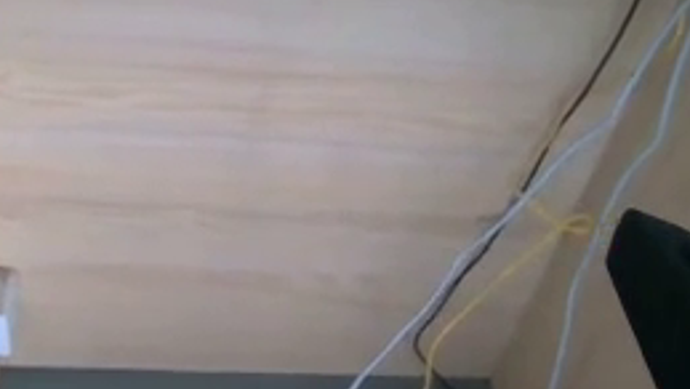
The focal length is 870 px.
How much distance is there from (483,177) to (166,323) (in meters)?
0.452

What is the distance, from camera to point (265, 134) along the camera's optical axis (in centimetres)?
100.0

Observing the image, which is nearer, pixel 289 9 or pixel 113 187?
pixel 289 9

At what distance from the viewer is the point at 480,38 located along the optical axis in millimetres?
969

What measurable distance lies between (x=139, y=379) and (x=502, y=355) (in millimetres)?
519

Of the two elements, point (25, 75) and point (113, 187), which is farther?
point (113, 187)

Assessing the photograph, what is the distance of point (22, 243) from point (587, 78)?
26.54 inches

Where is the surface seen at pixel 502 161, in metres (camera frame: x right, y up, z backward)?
(0.179, 0.035, -1.082)

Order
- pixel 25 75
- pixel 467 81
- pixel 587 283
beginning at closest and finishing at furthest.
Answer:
pixel 25 75 → pixel 467 81 → pixel 587 283

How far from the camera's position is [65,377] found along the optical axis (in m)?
1.186

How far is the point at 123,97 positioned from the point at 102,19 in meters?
0.093

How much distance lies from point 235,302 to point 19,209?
312 mm

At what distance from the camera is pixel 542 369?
1194 millimetres

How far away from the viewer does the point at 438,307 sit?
1222mm

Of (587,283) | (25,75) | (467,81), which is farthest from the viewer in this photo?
(587,283)

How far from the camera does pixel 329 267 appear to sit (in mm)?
1152

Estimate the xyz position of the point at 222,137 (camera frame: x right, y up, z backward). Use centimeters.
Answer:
(-13.7, 6.1, -99.3)

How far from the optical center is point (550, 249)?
1.180 meters

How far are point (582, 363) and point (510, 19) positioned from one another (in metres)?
0.423

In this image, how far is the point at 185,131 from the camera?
38.53 inches

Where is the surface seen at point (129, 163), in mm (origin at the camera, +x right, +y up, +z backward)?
(-244, 33, -992)

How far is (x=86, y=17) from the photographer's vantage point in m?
0.869

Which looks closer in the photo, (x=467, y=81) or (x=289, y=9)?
(x=289, y=9)
